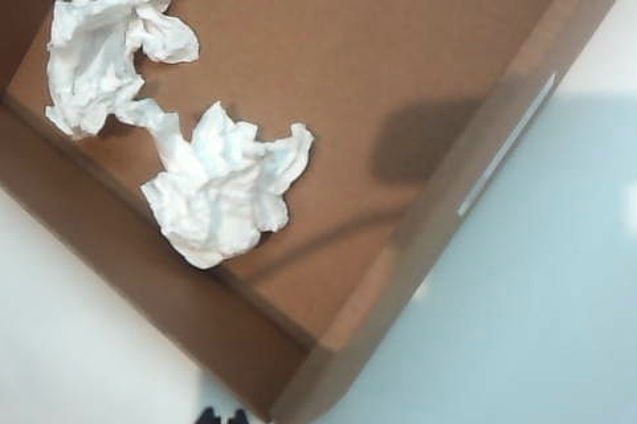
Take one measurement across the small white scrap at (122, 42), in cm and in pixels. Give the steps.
Actual size ≈ 5.1 cm
Edge pixels: (49, 82), (171, 16)
Apparent size = √((171 − 49)² + (82 − 16)²) = 139 px
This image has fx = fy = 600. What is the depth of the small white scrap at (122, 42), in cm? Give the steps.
Distance = focal length × actual size / apparent size = 600 × 5.1 / 139 = 22.0 cm
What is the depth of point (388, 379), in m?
0.20
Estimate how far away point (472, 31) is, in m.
0.20
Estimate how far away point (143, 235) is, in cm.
21.5
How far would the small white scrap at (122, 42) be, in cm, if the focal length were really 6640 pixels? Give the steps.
Distance = focal length × actual size / apparent size = 6640 × 5.1 / 139 = 243.6 cm
